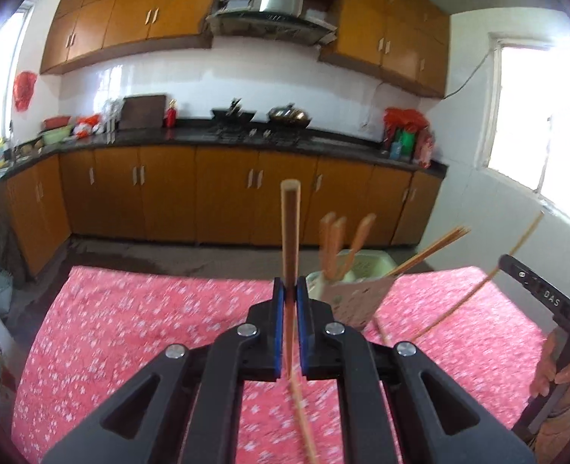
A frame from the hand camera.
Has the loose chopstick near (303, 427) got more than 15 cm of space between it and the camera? yes
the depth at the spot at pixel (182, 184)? 134.6 cm
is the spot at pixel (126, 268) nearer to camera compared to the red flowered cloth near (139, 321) no
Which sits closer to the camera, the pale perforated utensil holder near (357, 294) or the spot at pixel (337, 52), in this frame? the pale perforated utensil holder near (357, 294)
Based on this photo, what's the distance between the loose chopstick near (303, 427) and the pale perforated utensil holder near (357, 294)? 20.5 cm
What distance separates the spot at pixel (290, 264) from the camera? 10.6 cm
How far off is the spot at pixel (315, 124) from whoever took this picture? 185.3 cm
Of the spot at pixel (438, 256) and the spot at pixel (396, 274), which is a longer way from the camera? the spot at pixel (438, 256)
